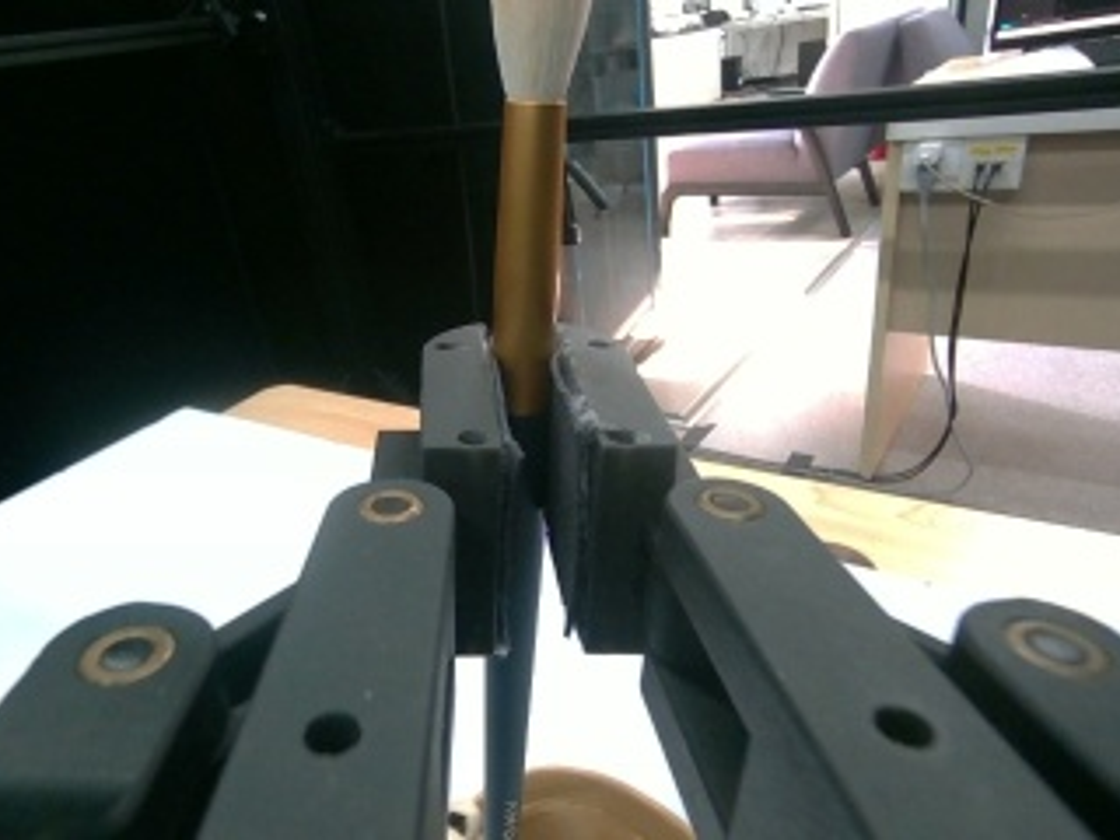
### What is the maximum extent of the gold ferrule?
The longest side of the gold ferrule is approximately 4.1 cm.

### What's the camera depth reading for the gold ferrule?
Looking through the camera, the gold ferrule is about 10.1 cm away.

